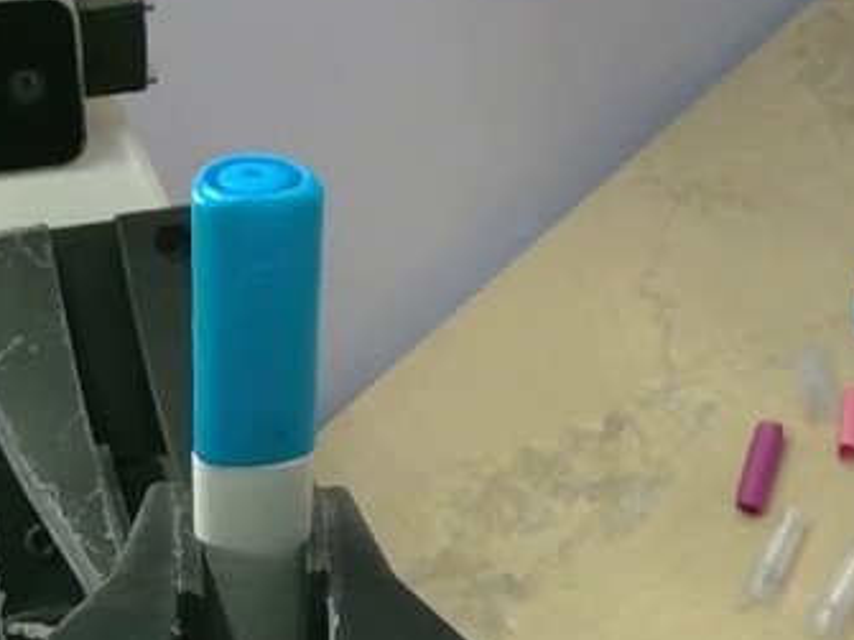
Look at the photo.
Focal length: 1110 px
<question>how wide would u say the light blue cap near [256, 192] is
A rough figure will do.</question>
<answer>around 12 millimeters</answer>
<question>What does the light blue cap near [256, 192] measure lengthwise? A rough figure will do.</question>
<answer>around 31 millimeters</answer>
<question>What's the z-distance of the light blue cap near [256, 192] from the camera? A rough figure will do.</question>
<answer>around 100 millimeters</answer>
